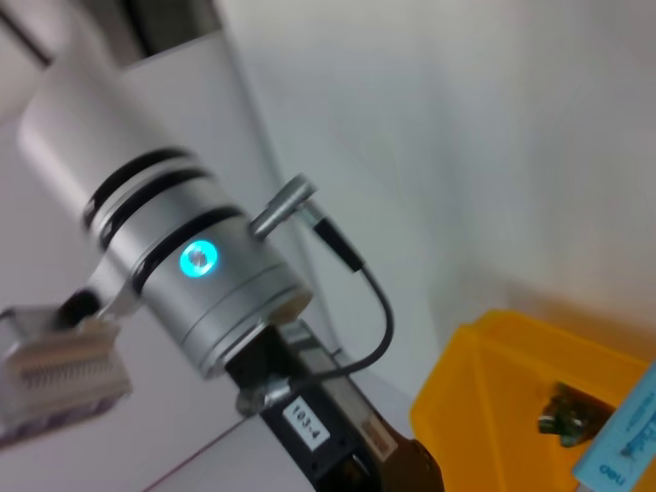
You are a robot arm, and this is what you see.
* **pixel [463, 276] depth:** 47 centimetres
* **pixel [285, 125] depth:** 55 centimetres
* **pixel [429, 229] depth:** 47 centimetres
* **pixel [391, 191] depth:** 48 centimetres
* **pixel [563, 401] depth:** 44 centimetres
